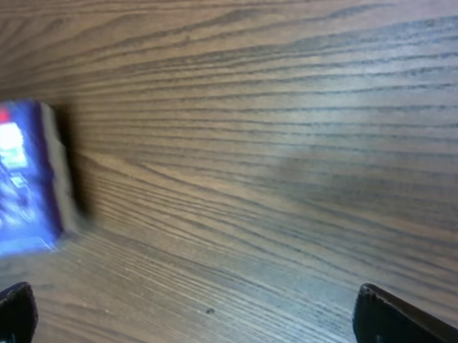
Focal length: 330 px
**What's the fingertip-to-target distance if the target is the barcode? Roughly is fine.**
roughly 24 cm

